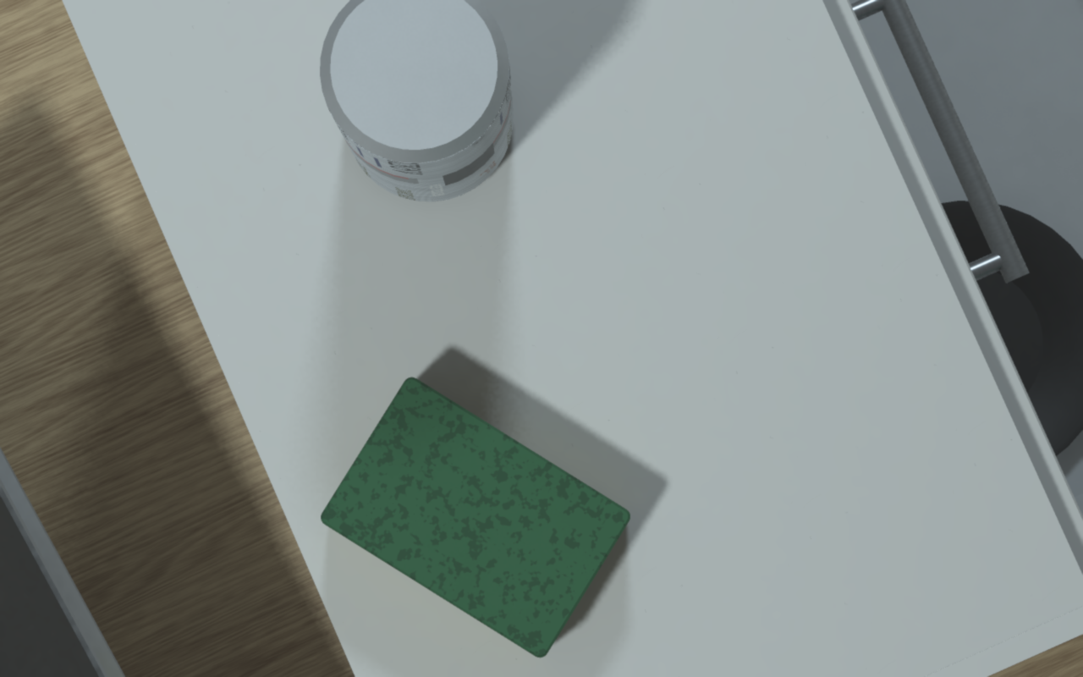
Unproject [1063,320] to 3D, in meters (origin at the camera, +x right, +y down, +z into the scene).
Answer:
(0.266, -0.009, 1.307)

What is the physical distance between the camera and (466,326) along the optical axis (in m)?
1.005

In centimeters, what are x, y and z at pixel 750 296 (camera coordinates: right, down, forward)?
(8.2, -1.6, 100.6)

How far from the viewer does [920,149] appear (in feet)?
4.340

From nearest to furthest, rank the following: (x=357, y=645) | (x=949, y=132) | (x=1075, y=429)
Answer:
(x=357, y=645)
(x=949, y=132)
(x=1075, y=429)

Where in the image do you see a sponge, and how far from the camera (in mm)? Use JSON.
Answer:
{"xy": [475, 517], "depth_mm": 963}

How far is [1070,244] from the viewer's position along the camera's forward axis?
1303 millimetres

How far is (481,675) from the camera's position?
99.6 centimetres

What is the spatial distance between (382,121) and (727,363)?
0.193 m

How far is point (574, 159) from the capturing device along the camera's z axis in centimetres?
101.0

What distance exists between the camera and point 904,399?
39.50 inches

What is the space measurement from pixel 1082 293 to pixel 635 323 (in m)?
0.382

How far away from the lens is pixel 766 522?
100.0cm

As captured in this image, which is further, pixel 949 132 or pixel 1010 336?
pixel 1010 336

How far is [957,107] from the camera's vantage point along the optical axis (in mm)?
1324

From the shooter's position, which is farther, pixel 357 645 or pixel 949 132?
pixel 949 132

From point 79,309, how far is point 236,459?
113 mm

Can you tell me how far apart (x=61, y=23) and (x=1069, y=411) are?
1.828 ft
